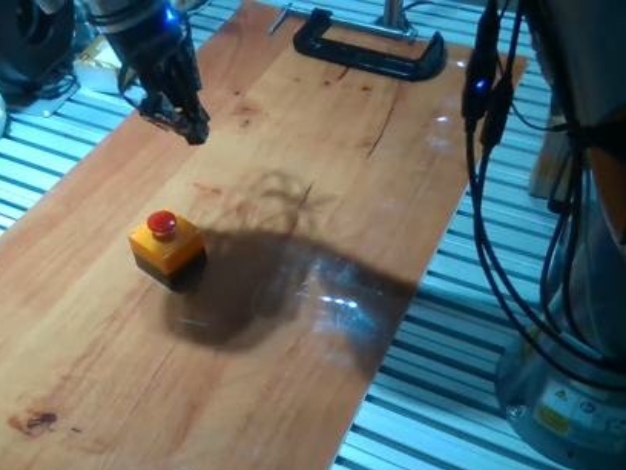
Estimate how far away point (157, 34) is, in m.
0.719
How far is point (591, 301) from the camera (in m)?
0.674
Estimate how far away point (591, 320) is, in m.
0.670
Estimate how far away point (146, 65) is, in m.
0.737
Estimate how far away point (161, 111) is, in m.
0.755
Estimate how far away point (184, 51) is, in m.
0.818
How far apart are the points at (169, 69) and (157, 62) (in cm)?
2.8
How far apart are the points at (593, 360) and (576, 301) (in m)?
0.057
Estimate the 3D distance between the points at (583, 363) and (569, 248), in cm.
11.5
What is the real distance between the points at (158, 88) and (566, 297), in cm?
47.2
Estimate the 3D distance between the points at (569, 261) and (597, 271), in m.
0.032
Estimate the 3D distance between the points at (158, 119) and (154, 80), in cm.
4.3
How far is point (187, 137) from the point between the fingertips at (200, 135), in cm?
2.5
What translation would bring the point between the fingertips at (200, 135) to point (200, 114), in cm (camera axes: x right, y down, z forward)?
0.2, -2.2, -1.9
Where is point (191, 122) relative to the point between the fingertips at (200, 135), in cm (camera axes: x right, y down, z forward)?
-0.7, -1.0, -3.3
